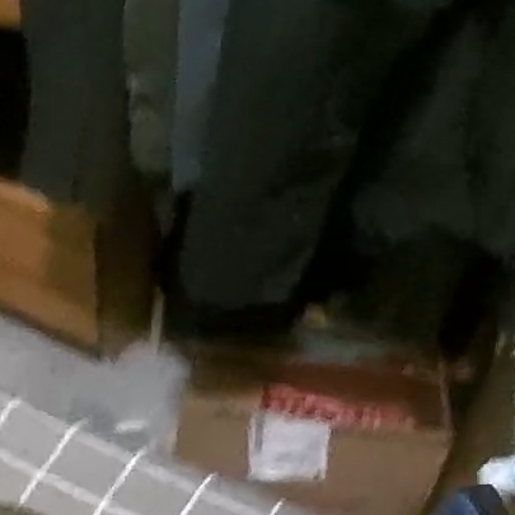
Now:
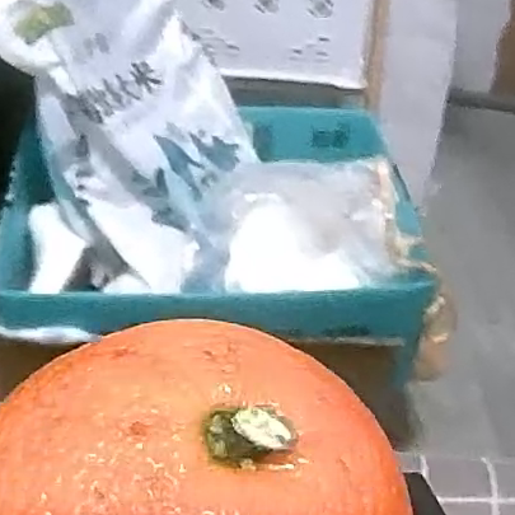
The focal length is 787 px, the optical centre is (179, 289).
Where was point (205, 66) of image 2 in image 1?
out of view
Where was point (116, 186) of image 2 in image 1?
out of view
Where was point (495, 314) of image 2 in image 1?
out of view
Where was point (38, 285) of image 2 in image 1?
out of view
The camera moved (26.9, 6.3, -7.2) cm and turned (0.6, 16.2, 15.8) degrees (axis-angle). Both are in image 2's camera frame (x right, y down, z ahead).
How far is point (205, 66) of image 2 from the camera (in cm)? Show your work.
In image 1: out of view, so can't triangulate
Depth ≈ 71.8 cm
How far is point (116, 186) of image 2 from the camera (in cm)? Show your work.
In image 1: out of view, so can't triangulate
Depth ≈ 65.1 cm
